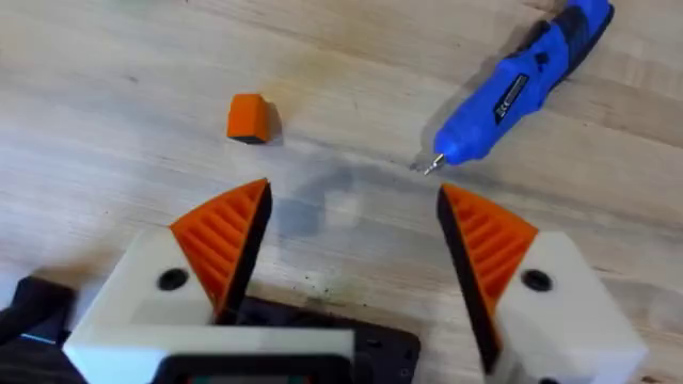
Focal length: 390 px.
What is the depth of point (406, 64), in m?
0.37
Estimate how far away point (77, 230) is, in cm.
35.3
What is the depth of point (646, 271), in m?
0.39
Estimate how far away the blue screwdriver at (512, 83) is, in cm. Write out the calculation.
Physical size ~ 5.3 cm
Opposite edges: (495, 68), (539, 108)
Apparent size = sqrt((539 - 495)**2 + (108 - 68)**2) = 59 px
Distance from the camera = focal length * physical size / apparent size = 390 * 5.3 / 59 = 35.0 cm
